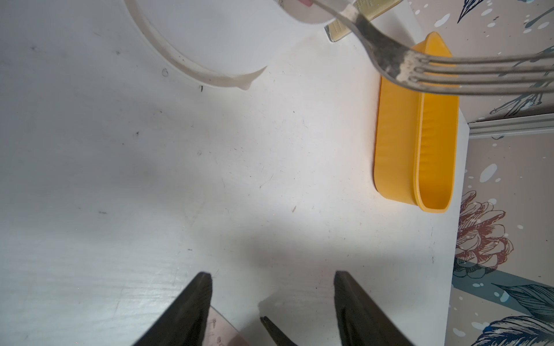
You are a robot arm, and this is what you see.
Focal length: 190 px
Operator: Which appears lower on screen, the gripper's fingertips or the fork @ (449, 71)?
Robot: the gripper's fingertips
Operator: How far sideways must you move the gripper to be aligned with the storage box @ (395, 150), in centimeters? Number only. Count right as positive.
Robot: +17.2
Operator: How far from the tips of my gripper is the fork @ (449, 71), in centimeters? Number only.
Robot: 12.4
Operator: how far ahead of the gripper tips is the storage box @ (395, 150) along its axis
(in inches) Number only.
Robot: 7.6
